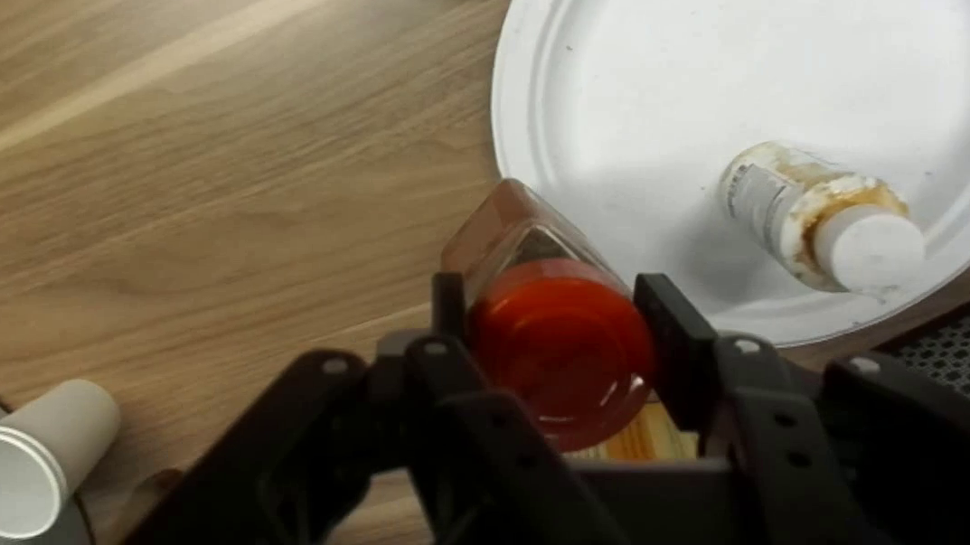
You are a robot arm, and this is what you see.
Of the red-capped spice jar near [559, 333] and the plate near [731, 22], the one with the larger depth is the plate.
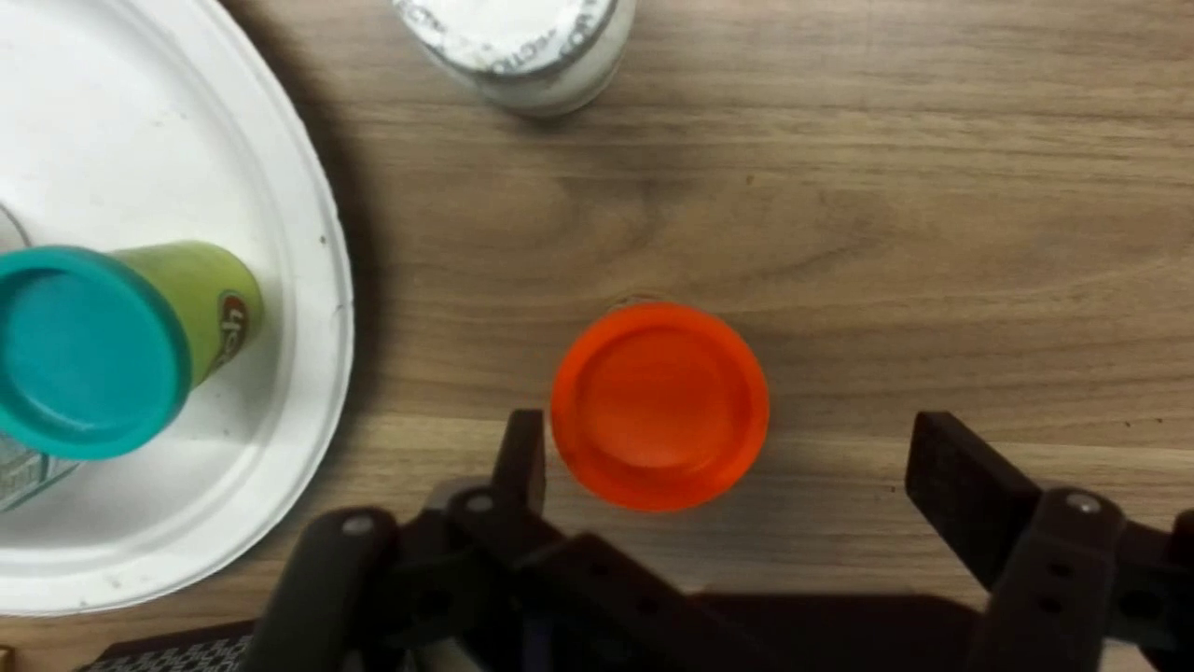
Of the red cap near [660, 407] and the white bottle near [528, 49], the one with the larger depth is the red cap.
